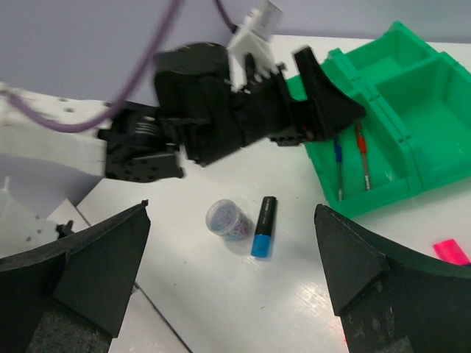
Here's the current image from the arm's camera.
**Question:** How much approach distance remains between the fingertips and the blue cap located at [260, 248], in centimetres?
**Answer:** Along the tool axis, the blue cap located at [260, 248] sits beyond the tool tip by 11.7 cm.

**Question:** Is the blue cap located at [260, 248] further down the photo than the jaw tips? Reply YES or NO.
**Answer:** YES.

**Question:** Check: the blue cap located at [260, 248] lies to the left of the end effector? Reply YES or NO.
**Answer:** NO

